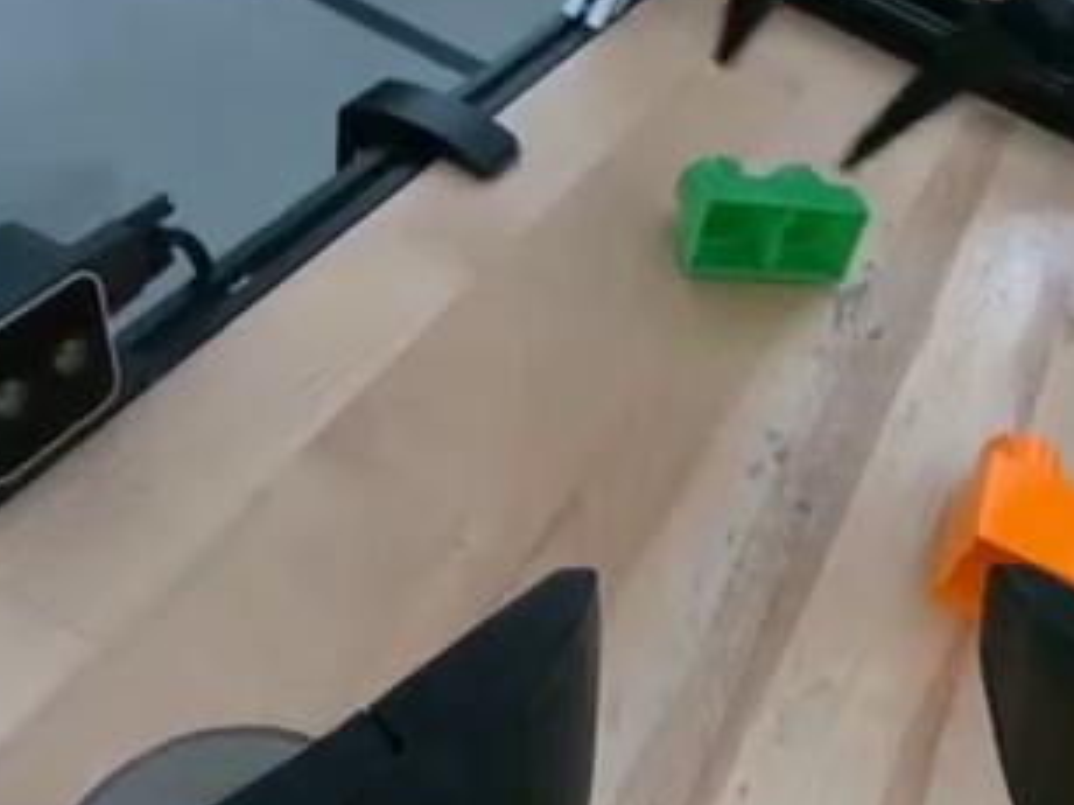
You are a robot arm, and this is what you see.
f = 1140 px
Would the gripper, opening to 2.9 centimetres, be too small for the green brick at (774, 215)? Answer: yep
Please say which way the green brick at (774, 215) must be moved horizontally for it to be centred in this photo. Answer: left
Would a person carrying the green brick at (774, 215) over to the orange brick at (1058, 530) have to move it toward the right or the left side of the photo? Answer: right
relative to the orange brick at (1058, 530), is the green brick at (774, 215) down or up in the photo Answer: up
